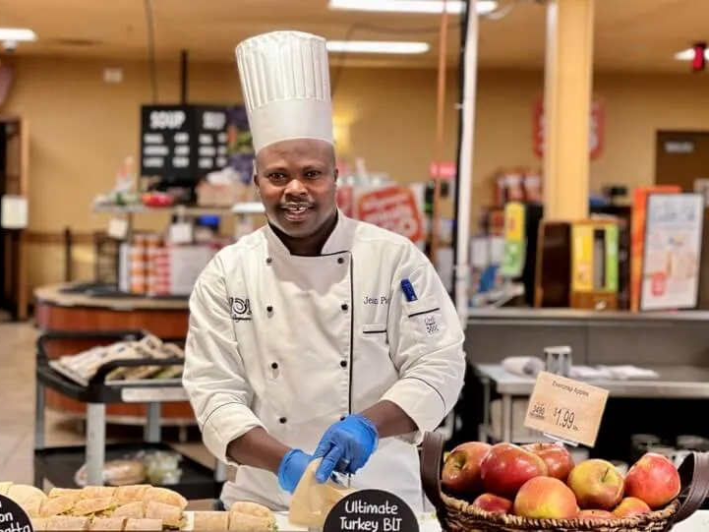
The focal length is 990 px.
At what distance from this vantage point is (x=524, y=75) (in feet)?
41.4

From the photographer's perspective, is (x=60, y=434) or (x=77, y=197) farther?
(x=77, y=197)

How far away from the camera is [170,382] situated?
3.79m

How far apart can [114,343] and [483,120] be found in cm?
885

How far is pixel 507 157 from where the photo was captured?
12.9 metres

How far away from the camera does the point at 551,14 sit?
5774mm

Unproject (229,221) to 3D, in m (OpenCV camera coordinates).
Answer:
(-1.58, -0.56, 12.51)

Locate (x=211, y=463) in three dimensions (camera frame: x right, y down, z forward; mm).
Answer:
(-840, 1165, 5817)

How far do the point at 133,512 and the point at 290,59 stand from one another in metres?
1.09

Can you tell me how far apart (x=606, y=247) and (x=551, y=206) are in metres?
1.24

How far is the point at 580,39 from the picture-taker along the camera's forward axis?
5.67 metres

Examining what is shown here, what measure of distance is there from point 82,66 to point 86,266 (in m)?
2.56

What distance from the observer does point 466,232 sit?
13.9 feet

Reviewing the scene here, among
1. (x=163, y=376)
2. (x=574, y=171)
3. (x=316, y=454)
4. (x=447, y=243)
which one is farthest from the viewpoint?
(x=447, y=243)

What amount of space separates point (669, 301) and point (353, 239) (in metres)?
2.73

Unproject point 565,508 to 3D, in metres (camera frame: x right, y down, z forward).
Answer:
(0.34, 0.40, 1.61)

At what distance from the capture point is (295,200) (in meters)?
2.09

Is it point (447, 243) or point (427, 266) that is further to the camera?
point (447, 243)

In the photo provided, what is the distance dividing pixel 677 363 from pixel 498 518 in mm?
3171

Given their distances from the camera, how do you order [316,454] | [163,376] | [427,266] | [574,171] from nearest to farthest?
1. [316,454]
2. [427,266]
3. [163,376]
4. [574,171]

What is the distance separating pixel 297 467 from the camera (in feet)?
6.07

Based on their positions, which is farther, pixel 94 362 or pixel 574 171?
pixel 574 171

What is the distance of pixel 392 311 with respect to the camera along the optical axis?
226 centimetres
